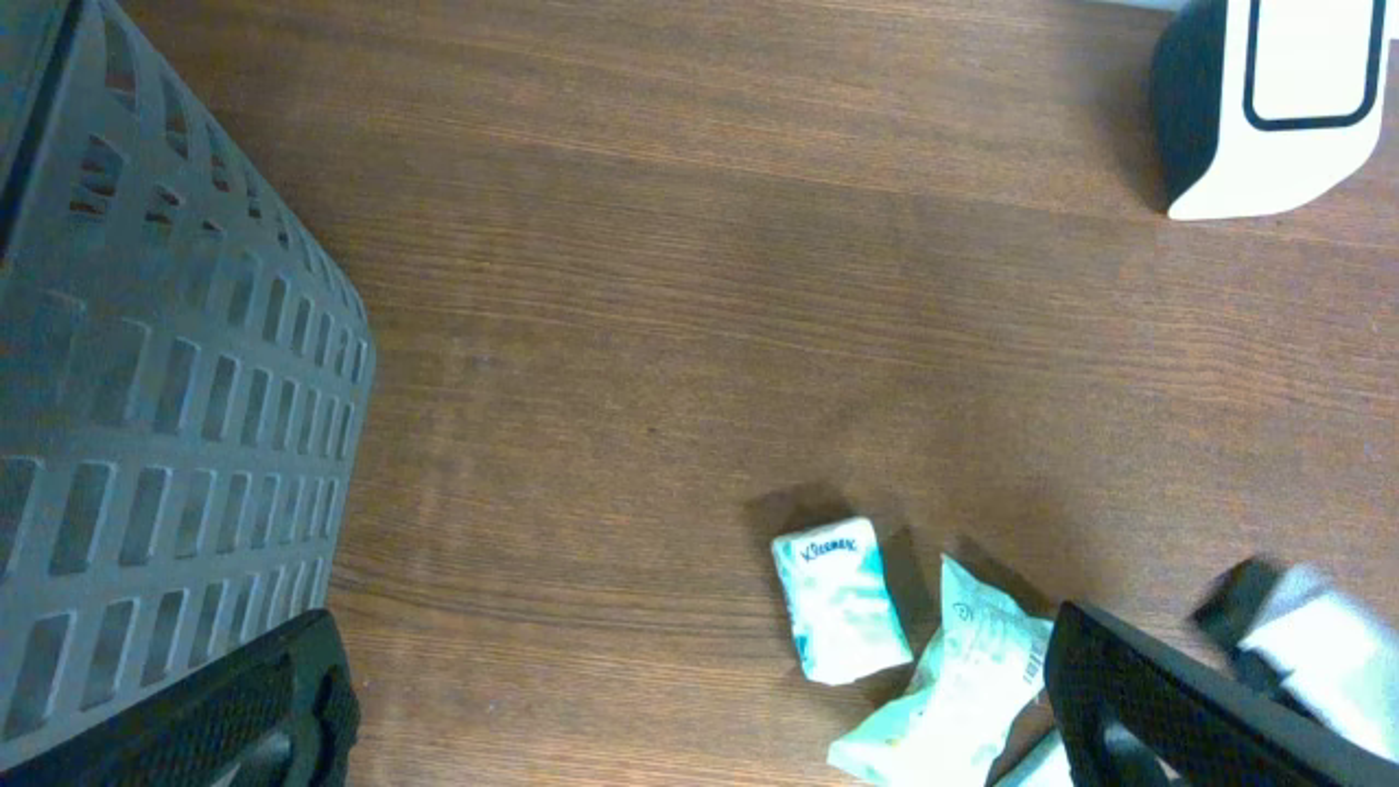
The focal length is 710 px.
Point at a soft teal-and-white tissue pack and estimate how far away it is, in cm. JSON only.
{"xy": [847, 632], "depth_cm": 35.2}
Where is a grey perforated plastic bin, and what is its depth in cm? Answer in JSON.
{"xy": [186, 346], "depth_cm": 21.4}
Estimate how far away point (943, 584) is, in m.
0.37
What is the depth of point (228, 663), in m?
0.08
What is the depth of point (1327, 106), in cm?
37.1
